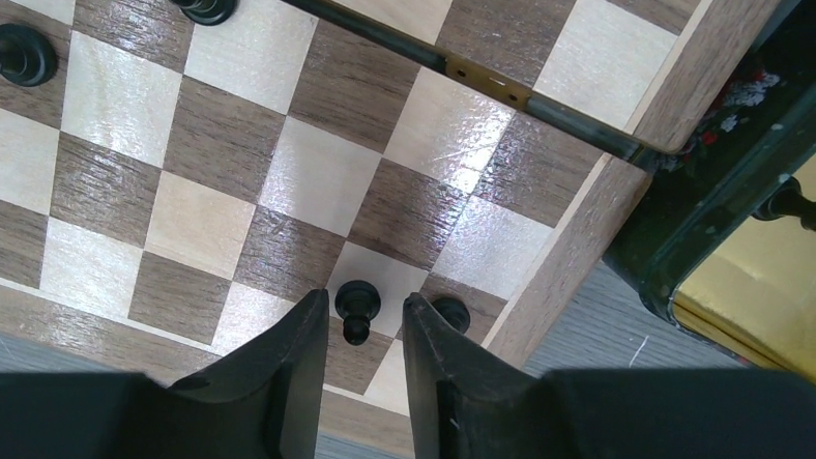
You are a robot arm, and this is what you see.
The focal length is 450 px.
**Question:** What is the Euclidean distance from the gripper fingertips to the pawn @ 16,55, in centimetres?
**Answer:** 11.6 centimetres

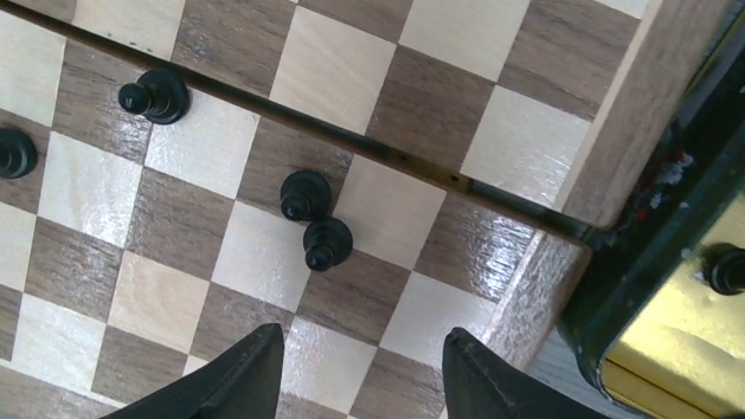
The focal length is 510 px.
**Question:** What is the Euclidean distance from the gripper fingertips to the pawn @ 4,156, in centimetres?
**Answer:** 12.0 centimetres

